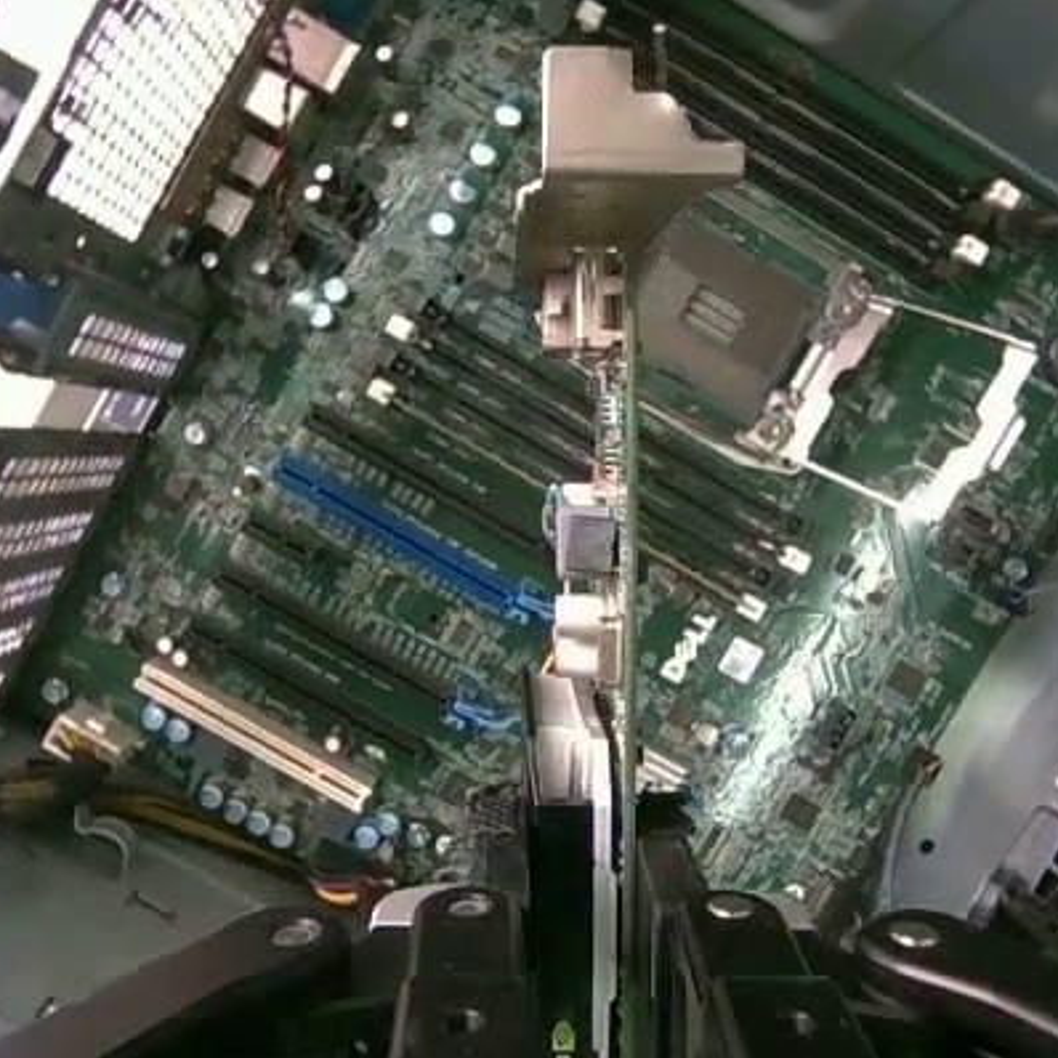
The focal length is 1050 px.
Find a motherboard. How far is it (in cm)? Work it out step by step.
Position in the image: (299, 628)
Edges: (338, 854), (803, 52)
Span in pixels = √((803 − 338)² + (854 − 52)²) = 927 px
Actual span ≈ 30.9 cm
Distance from the camera = focal length × actual span / span in pixels = 1050 × 30.9 / 927 = 35.0 cm
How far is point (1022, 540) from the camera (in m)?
0.356
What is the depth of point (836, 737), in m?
0.354
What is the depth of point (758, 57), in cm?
34.2
